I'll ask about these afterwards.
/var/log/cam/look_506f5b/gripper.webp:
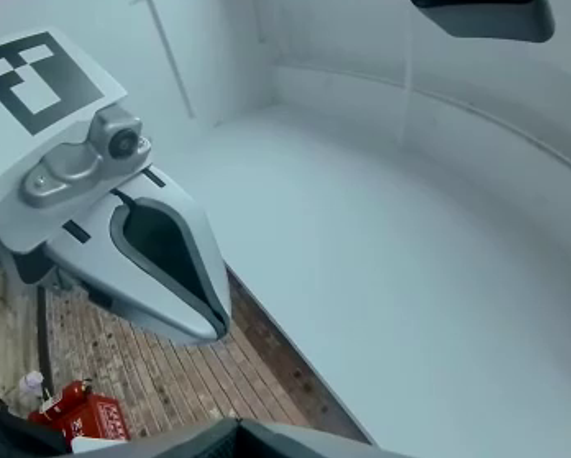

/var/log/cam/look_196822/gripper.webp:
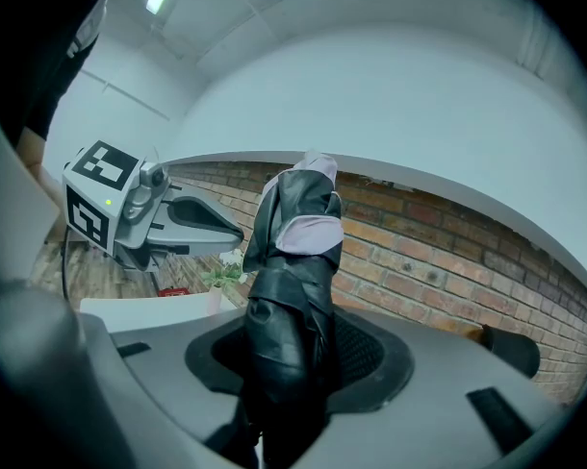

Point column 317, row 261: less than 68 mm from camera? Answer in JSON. {"estimate": false}
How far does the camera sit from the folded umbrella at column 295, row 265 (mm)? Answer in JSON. {"estimate_mm": 95}
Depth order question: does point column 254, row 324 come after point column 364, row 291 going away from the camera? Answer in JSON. {"estimate": false}
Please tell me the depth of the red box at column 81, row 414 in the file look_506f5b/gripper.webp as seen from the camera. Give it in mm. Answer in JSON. {"estimate_mm": 642}
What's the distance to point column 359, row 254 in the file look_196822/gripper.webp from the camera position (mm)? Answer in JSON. {"estimate_mm": 430}
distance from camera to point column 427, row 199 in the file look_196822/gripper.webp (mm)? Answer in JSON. {"estimate_mm": 348}
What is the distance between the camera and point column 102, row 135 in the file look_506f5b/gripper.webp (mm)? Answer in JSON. {"estimate_mm": 100}
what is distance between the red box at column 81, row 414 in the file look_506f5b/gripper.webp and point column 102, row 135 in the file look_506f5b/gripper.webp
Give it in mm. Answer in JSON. {"estimate_mm": 1271}
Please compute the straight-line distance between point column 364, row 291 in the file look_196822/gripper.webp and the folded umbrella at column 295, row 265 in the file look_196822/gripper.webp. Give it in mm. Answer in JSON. {"estimate_mm": 409}
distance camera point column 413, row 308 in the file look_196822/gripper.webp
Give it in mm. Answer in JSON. {"estimate_mm": 327}
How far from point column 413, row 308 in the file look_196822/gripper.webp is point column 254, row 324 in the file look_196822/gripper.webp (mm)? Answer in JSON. {"estimate_mm": 481}
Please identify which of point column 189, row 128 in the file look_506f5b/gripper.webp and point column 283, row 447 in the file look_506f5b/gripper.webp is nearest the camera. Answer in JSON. {"estimate": "point column 283, row 447 in the file look_506f5b/gripper.webp"}
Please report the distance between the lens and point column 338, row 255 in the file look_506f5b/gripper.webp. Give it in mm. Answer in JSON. {"estimate_mm": 1243}
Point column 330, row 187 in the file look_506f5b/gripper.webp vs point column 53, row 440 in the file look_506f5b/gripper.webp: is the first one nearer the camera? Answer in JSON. {"estimate": false}
